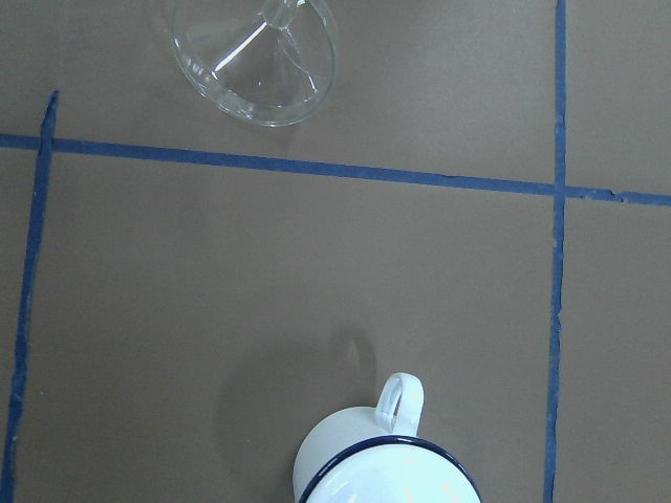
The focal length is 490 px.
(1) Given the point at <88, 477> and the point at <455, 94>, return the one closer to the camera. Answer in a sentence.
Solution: When the point at <88, 477> and the point at <455, 94> are compared by distance to the camera, the closer is the point at <88, 477>.
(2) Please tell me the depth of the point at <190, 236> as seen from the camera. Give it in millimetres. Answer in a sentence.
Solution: The z-distance from the camera to the point at <190, 236> is 361 millimeters.
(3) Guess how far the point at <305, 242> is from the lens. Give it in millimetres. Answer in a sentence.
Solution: The point at <305, 242> has a depth from the camera of 372 millimeters.
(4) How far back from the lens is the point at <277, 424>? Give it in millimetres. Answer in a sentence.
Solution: The estimated depth of the point at <277, 424> from the camera is 362 millimeters.
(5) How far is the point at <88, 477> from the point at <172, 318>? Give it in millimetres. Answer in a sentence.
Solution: Measured in 3D, the distance from the point at <88, 477> to the point at <172, 318> is 125 millimeters.
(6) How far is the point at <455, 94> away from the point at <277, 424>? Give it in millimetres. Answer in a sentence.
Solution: Between the point at <455, 94> and the point at <277, 424>, the distance is 294 millimeters.
